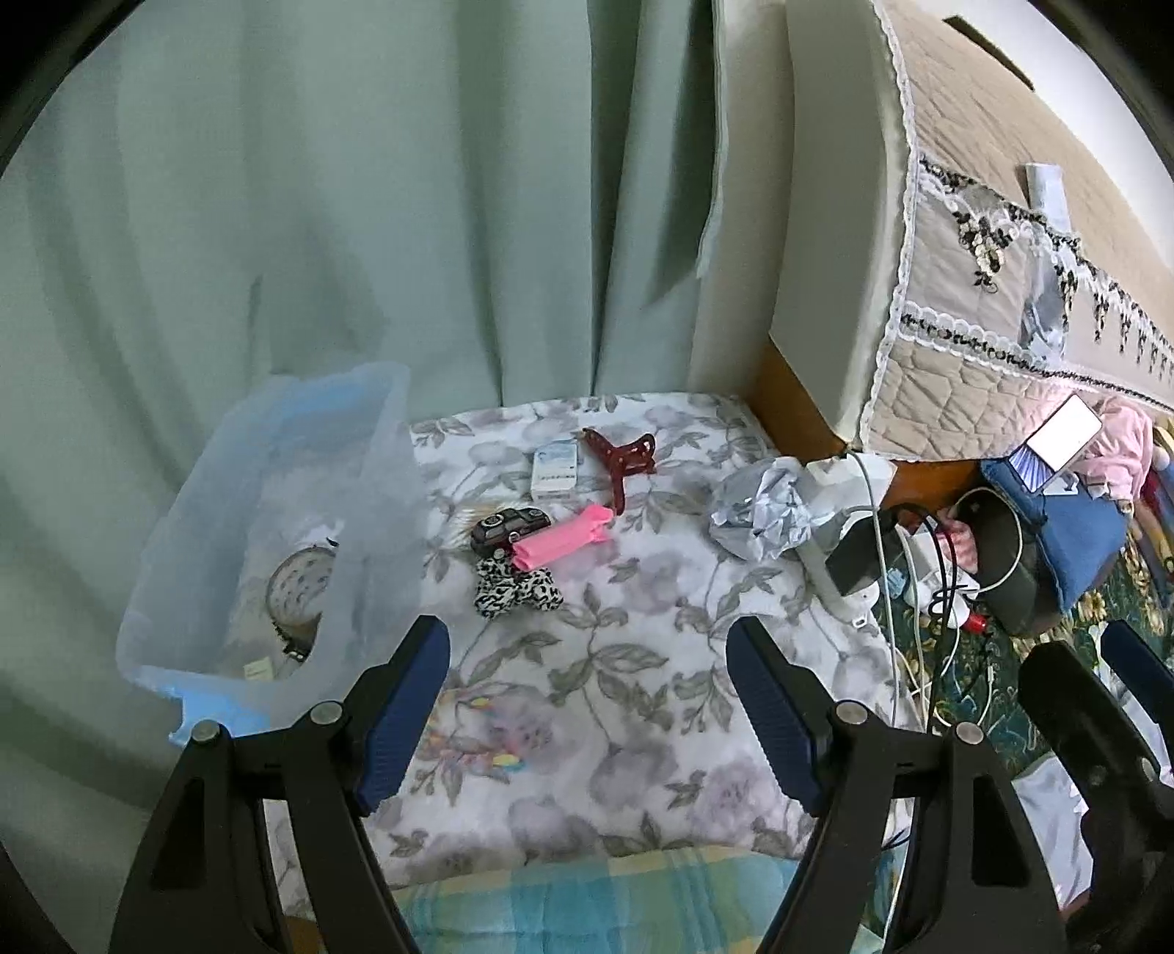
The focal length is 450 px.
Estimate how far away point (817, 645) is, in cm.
33.5
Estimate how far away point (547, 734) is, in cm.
30.4
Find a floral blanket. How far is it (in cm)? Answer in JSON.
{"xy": [593, 726], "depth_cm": 30.7}
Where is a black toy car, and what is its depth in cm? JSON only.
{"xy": [495, 534], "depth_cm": 37.2}
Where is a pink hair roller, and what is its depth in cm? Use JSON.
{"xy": [556, 541], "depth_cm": 36.9}
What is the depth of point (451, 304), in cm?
44.6
